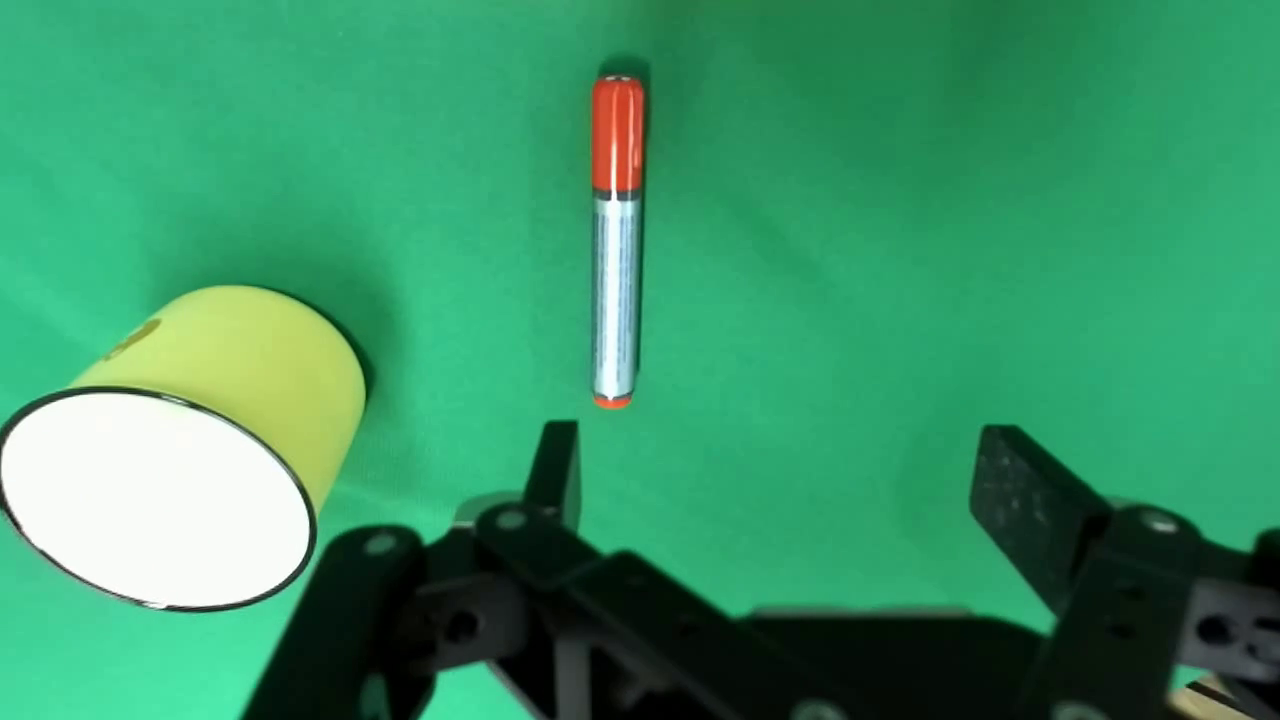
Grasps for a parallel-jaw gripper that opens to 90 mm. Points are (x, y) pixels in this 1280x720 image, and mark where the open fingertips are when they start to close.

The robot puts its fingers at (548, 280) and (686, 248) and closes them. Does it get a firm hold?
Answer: Yes

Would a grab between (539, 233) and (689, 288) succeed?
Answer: Yes

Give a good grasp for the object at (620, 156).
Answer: [[564, 259], [669, 261]]

